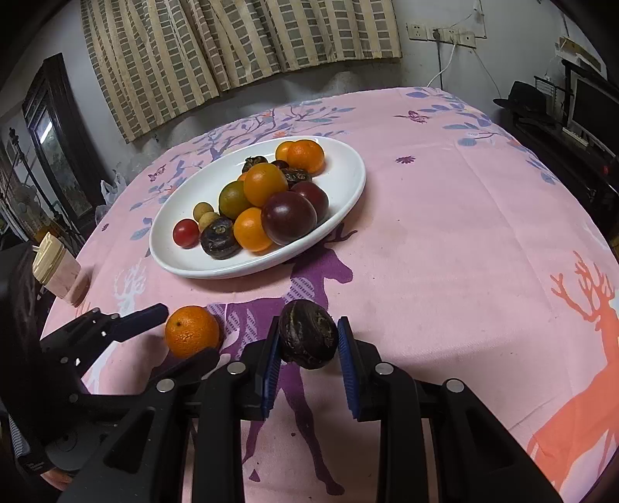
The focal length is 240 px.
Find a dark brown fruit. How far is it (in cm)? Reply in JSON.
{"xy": [310, 191], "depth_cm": 19.8}
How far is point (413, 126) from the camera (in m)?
0.330
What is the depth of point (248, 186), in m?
0.185
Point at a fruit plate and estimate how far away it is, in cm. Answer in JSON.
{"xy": [342, 177], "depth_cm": 24.9}
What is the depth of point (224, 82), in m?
0.712
